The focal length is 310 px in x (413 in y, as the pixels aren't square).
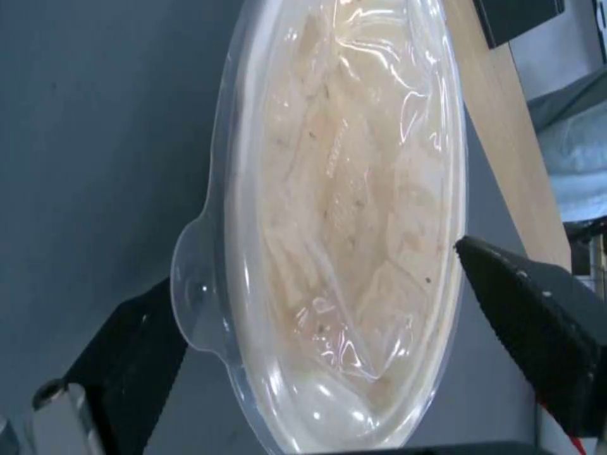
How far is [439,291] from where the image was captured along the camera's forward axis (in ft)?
0.57

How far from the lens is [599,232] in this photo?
3.934 feet

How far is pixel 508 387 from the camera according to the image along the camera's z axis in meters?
0.41

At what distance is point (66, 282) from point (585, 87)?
1400 mm

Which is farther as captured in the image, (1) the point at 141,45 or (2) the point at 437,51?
(2) the point at 437,51

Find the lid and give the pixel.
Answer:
(342,208)

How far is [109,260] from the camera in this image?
0.382ft

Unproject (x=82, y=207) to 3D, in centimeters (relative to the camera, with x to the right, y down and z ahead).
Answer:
(-8.1, -0.6, 11.2)

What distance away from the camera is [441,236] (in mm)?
180

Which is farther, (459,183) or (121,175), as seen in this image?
(459,183)

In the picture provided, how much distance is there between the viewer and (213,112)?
151 mm

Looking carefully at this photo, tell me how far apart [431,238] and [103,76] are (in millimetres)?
173

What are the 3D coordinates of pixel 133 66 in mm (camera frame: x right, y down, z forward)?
(-71, -51, 128)

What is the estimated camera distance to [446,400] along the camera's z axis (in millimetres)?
285

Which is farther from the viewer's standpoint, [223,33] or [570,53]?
[570,53]

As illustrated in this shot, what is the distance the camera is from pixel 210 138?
0.15 m

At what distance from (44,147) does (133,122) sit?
3.1 cm

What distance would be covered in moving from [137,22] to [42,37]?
35 mm
